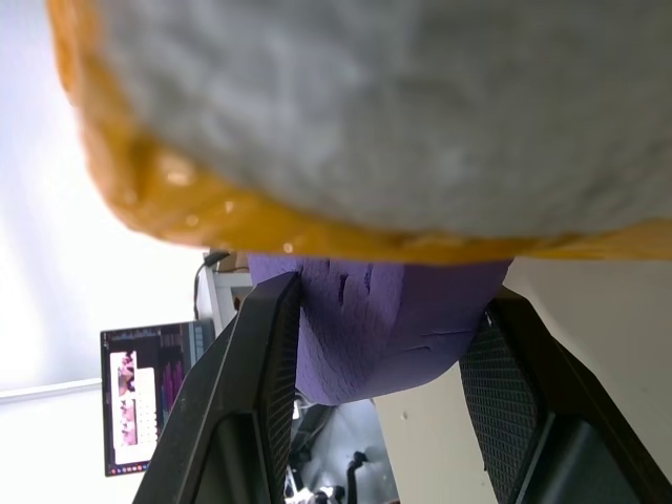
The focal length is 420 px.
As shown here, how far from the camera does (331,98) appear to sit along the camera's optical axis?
5.2 cm

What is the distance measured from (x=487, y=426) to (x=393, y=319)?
2.9 cm

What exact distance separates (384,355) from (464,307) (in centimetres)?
1.7

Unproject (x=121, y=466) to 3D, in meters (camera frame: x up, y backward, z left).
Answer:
(-0.545, -1.044, 0.546)

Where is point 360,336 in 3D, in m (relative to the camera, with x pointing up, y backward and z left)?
(-0.016, -0.081, -0.005)

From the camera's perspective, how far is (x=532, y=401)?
0.06m

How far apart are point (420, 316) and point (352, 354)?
0.02m

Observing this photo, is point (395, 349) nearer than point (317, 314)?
Yes

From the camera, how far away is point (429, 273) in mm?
65

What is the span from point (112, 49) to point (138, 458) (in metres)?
1.23

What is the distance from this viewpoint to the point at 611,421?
6.0cm

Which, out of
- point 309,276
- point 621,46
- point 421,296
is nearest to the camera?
point 621,46

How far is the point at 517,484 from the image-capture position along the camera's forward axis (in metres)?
0.07

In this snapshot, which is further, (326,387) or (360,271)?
(326,387)

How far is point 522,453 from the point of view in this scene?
0.211 feet

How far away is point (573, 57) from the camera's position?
0.05 meters

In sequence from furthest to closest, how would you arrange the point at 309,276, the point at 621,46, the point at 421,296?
the point at 309,276
the point at 421,296
the point at 621,46

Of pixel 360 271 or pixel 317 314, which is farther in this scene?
pixel 317 314

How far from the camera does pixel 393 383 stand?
87 millimetres

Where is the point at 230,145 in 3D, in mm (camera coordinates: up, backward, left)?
(16, -60, 15)

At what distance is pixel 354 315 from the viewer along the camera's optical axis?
0.08m
